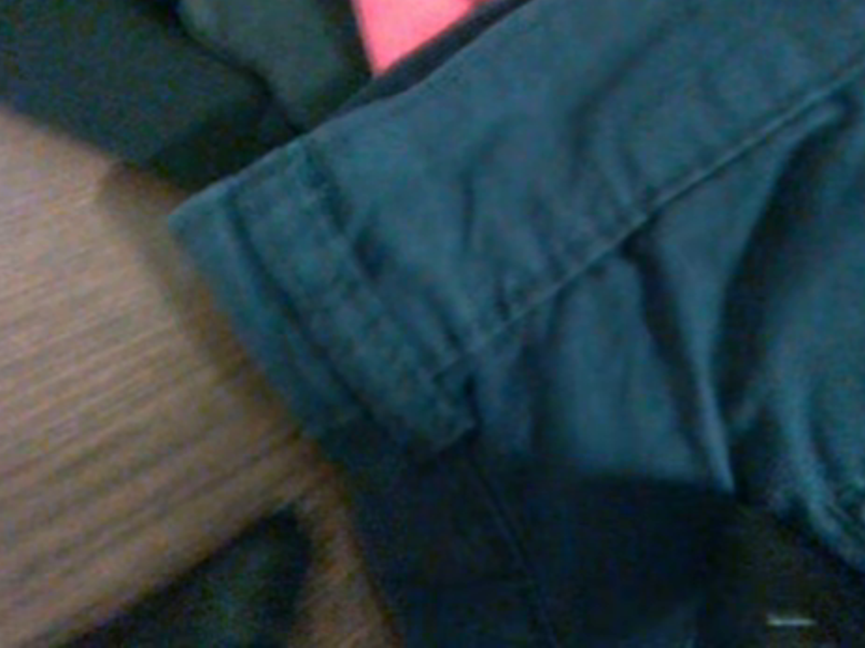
how much do we shift the wrist sideways to center the fingers on the red garment at (408, 4)
Left 2.0 cm
What move do the gripper fingers need, in their own frame, to reach the navy garment at (682, 266)?
Right 2.5 cm; up 3.8 cm; forward 1.6 cm
How much farther forward along the gripper's pointing direction is the red garment at (408, 4) than the fingertips?
4.6 cm
